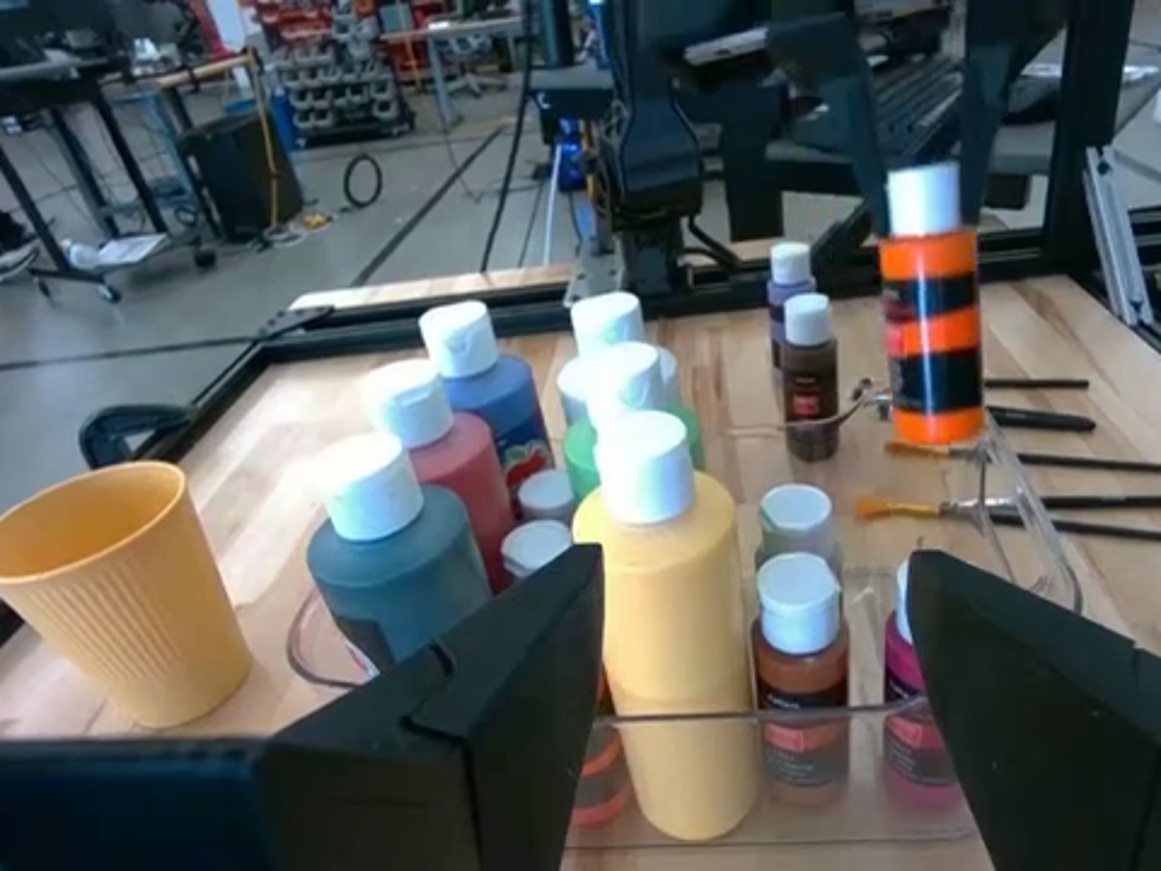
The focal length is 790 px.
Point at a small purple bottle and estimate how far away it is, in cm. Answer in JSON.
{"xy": [489, 378], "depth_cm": 31.8}
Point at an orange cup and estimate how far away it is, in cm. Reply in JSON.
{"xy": [134, 557], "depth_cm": 31.5}
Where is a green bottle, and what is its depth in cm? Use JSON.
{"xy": [622, 371], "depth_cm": 25.9}
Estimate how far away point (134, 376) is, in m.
2.80
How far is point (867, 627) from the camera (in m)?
0.37
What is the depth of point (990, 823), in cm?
8.5
